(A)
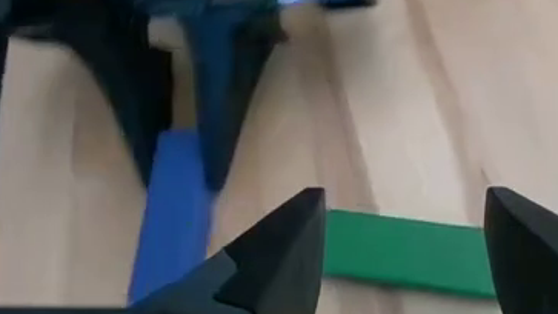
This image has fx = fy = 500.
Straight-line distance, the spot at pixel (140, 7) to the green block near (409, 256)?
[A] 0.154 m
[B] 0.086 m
[A]
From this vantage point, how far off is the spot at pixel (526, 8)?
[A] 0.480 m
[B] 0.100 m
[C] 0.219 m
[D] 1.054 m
[C]
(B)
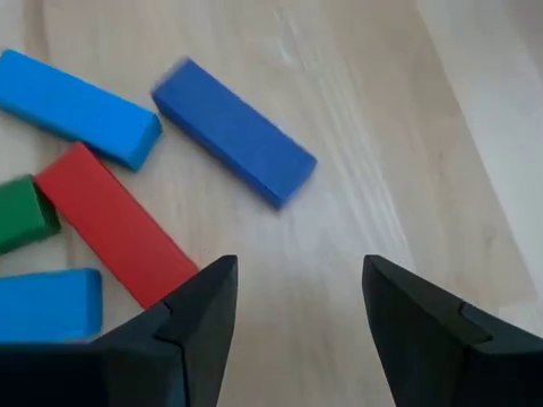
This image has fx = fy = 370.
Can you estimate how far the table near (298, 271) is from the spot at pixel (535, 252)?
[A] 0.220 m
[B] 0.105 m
[B]
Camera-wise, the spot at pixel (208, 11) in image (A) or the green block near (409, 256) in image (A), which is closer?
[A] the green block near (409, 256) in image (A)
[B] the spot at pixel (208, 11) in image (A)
[A]
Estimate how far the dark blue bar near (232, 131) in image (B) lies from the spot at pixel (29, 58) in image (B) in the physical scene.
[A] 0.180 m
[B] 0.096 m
[B]
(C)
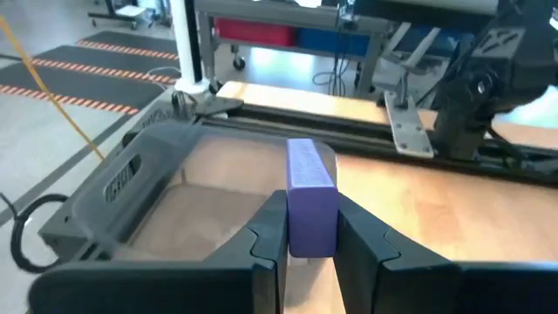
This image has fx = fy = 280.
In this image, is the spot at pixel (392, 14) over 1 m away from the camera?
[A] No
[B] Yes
[A]
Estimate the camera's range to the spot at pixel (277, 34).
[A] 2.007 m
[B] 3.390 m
[A]
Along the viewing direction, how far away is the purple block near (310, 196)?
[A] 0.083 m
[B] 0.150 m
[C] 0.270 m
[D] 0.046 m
[A]
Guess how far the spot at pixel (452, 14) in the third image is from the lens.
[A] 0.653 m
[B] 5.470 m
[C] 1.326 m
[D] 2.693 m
[A]
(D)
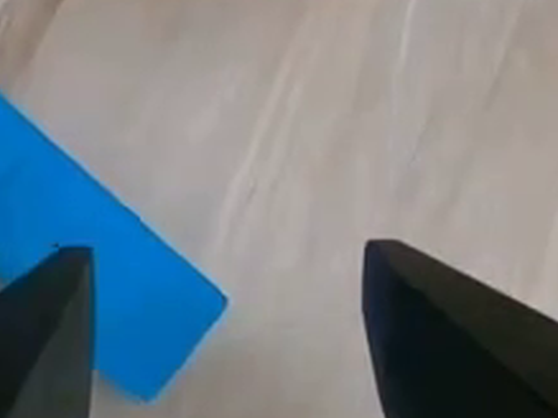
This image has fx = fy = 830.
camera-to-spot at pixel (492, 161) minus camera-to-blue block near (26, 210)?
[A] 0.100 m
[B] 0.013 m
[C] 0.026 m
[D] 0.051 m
[D]
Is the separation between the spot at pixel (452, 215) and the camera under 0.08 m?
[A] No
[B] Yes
[A]
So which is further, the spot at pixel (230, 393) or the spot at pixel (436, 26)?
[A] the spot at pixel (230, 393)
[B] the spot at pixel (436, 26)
[B]
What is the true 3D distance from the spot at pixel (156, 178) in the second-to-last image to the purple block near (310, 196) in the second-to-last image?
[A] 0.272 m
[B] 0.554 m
[A]
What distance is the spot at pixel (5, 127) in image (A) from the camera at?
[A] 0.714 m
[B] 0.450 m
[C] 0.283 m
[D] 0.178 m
[C]
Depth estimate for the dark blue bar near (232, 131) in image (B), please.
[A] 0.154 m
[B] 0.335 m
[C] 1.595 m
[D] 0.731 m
[A]
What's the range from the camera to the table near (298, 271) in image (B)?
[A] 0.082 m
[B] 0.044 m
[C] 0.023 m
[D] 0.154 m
[D]
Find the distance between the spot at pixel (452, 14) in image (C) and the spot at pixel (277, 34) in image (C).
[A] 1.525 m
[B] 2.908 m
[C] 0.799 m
[A]
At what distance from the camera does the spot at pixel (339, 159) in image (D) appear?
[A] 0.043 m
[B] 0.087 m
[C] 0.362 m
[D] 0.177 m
[D]
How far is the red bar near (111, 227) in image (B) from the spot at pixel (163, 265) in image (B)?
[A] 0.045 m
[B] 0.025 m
[B]
